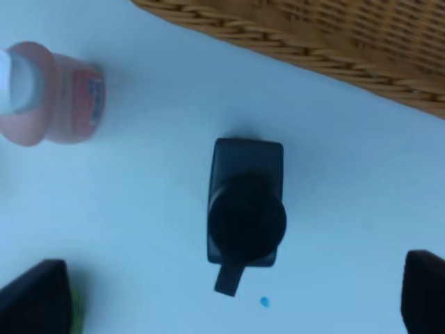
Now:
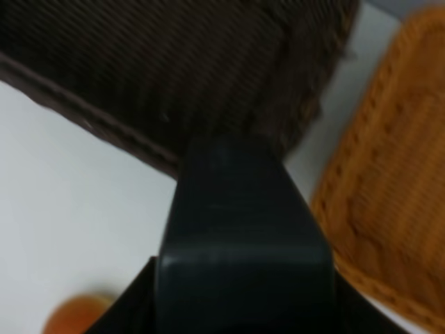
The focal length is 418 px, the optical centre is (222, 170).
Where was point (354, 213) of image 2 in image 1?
out of view
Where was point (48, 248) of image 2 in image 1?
out of view
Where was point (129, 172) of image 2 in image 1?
out of view
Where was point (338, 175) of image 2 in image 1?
out of view
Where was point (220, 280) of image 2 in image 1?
moved
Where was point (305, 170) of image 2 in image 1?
out of view
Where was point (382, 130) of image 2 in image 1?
out of view
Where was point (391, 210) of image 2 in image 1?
out of view
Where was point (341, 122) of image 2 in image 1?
out of view
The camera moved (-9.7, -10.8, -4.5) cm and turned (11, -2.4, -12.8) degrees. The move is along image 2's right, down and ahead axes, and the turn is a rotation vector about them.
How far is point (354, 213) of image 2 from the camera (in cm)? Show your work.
Match in image 1: out of view, so can't triangulate
Depth by eye ≈ 32.4 cm
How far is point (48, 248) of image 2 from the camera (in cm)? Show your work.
Match in image 1: out of view, so can't triangulate
Depth by eye ≈ 34.9 cm
